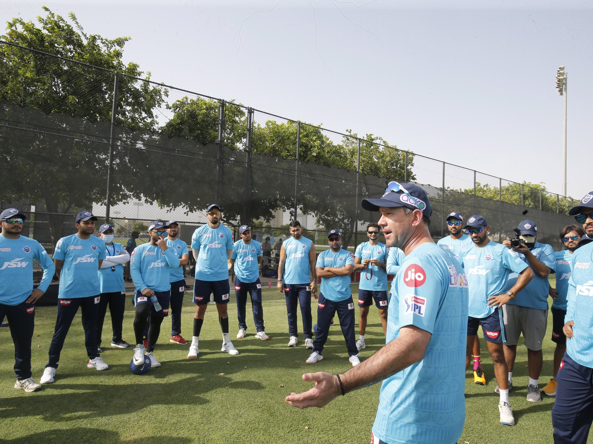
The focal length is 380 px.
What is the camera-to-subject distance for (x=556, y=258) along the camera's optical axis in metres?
5.32

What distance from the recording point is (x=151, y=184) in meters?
10.2

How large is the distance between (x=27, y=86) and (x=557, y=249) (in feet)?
96.6

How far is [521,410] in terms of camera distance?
423 cm

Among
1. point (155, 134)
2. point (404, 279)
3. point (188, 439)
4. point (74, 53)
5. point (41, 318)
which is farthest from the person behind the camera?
point (74, 53)

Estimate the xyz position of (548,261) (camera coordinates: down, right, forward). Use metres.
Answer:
(0.54, 3.42, 5.14)

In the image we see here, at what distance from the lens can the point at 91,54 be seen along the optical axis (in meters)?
17.1

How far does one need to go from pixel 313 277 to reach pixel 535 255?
3450mm

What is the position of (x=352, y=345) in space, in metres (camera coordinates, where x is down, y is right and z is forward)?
(1.84, 0.83, 5.64)

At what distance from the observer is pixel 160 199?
10369 millimetres

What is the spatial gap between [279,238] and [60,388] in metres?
9.10

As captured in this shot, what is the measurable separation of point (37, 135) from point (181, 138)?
11.4 feet

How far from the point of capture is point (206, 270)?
6136 mm

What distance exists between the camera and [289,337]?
23.1 ft

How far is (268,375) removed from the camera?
199 inches

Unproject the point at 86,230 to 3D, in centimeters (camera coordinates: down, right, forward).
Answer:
(11, -289, 526)

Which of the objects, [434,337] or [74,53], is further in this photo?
[74,53]

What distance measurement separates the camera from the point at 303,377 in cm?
142

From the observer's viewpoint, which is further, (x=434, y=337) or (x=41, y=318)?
(x=41, y=318)

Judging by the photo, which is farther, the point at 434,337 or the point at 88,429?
the point at 88,429

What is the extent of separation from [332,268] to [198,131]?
25.1 ft

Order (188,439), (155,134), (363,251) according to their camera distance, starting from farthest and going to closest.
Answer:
(155,134) → (363,251) → (188,439)

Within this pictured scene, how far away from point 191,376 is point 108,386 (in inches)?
38.3
